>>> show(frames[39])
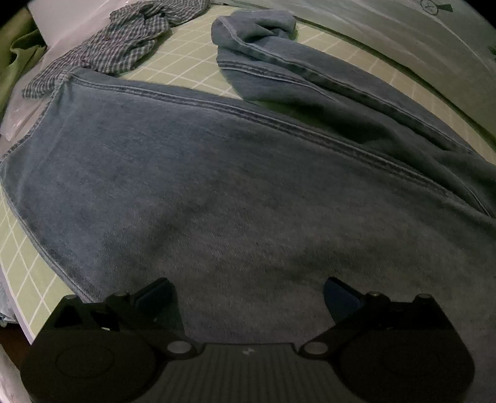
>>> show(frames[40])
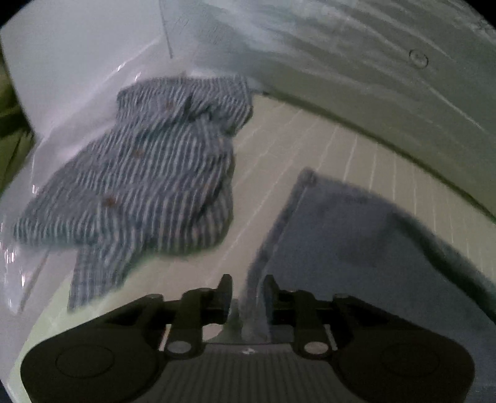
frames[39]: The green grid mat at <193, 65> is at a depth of 268 millimeters.
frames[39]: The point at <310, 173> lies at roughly 184 millimeters from the camera.
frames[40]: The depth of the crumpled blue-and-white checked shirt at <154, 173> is 246 millimeters.
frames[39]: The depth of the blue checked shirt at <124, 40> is 262 millimeters.
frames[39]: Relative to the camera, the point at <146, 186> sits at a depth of 182 millimeters.
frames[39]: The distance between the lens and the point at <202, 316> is 146 millimeters.
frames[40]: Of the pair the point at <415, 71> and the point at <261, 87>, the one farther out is the point at <261, 87>.
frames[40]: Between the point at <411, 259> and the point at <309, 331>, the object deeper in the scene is the point at <411, 259>.
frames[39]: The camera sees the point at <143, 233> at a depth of 166 millimeters.
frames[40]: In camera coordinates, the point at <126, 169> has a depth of 243 millimeters.
